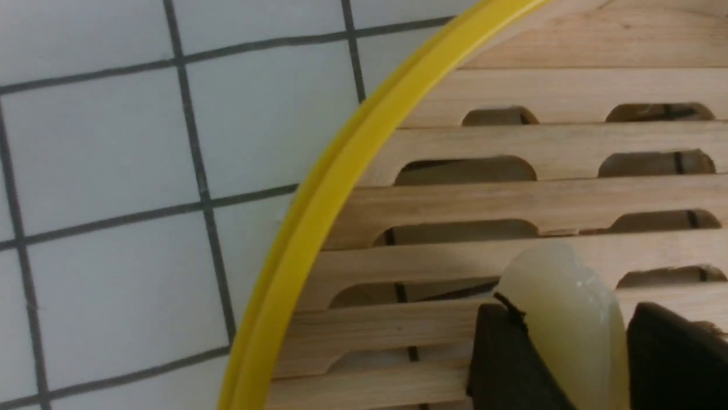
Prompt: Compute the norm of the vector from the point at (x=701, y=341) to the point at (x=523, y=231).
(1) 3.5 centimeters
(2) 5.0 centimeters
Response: (2) 5.0 centimeters

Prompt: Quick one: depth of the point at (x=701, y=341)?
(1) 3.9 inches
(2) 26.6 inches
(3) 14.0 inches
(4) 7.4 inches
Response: (1) 3.9 inches

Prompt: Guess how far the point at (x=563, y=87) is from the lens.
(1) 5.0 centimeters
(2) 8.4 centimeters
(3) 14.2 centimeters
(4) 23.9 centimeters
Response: (3) 14.2 centimeters

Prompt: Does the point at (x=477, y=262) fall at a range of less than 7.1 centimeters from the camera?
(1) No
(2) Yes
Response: (1) No

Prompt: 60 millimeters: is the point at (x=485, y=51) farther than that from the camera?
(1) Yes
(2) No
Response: (1) Yes

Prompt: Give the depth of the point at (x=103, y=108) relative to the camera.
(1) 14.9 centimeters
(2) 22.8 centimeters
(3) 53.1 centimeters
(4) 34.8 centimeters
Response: (1) 14.9 centimeters

